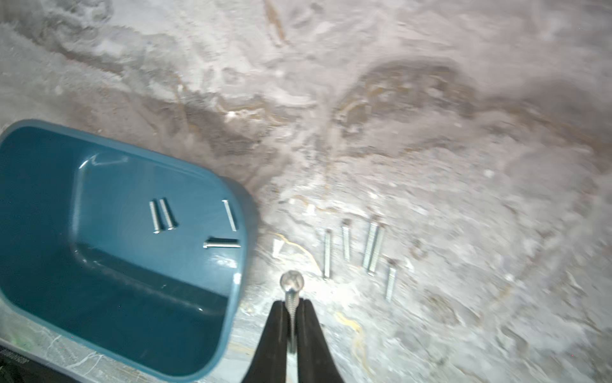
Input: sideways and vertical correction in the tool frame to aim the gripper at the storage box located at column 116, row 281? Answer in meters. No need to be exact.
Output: Left by 0.21 m, down by 0.11 m.
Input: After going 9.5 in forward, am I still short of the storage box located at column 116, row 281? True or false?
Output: False.
